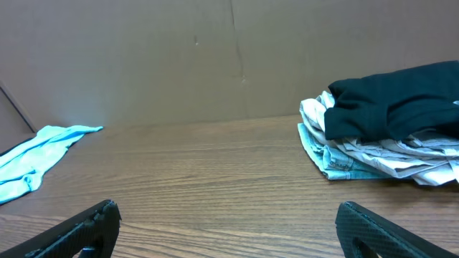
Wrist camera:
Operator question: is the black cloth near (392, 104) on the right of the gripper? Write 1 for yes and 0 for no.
1

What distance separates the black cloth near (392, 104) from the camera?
30.4 centimetres

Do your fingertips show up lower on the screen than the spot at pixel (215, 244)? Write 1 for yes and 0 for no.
0

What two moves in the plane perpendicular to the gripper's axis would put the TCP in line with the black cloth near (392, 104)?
21.6 centimetres right, 2.7 centimetres down

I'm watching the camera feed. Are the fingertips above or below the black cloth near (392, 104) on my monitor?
below

